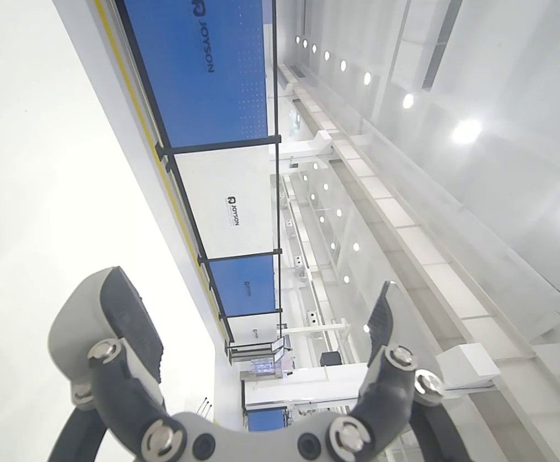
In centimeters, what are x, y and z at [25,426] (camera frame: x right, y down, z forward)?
(-21.6, 16.4, 16.5)

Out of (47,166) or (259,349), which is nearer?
(47,166)

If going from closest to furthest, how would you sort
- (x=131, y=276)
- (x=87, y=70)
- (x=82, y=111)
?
(x=82, y=111) < (x=131, y=276) < (x=87, y=70)

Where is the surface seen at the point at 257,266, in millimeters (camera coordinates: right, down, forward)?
(-295, 477, 3267)

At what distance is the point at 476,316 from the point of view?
10.694ft

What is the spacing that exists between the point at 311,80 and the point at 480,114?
5314 millimetres

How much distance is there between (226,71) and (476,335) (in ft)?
12.478

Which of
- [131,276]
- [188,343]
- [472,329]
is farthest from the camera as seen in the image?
[472,329]

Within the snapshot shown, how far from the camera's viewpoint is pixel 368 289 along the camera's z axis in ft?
17.464

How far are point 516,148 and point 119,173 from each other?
4031 mm

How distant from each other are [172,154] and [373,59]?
4.881 m

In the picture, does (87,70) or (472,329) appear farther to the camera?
(472,329)

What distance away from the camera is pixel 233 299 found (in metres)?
3.699

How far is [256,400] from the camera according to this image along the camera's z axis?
3.788 meters

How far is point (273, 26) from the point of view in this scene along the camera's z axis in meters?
1.871

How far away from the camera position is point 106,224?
0.342m

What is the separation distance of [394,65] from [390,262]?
3385 mm

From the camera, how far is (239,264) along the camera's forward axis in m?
3.194

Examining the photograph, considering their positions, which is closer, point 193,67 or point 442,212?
point 193,67

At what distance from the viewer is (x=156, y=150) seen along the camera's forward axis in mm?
2163

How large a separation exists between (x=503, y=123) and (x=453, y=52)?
4.252 feet

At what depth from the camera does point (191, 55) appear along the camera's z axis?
1.862 metres

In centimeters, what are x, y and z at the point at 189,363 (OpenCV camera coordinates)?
(-24.7, 36.1, 62.7)
